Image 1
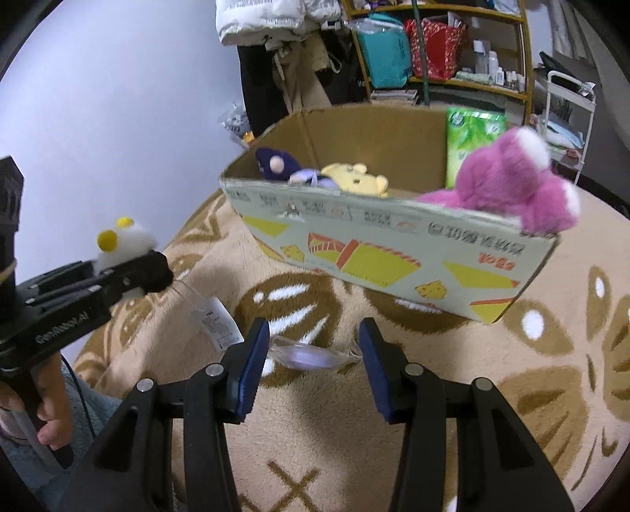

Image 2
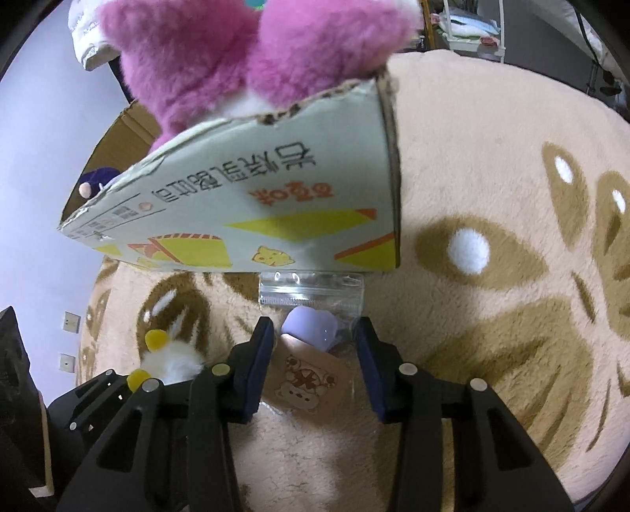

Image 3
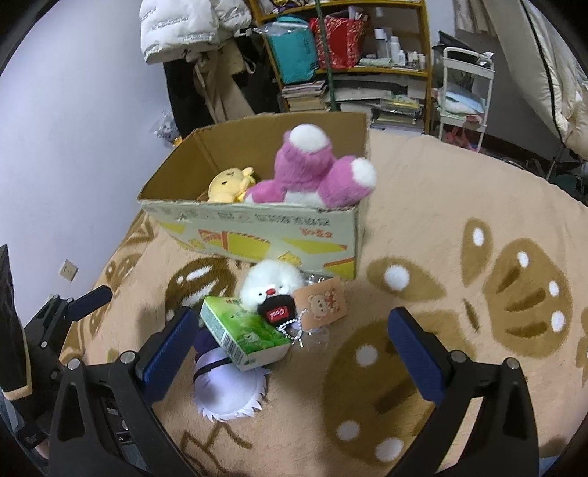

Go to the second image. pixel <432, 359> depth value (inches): 3.9
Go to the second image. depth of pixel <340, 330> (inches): 4.3
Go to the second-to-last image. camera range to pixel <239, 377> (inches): 2.8
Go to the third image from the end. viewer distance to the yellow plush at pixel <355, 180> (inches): 8.8
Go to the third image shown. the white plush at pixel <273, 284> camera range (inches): 8.0
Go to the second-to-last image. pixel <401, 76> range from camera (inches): 7.1
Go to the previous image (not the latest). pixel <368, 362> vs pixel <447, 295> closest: pixel <368, 362>
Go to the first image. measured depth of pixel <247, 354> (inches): 3.4
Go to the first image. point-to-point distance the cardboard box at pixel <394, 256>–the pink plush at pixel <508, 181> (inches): 3.6
